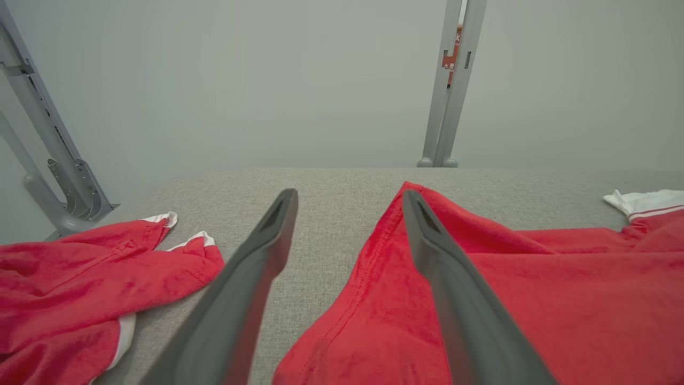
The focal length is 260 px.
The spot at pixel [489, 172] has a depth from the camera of 374 mm.
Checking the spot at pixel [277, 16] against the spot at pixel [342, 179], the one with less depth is the spot at pixel [342, 179].
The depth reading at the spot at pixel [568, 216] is 275 mm.
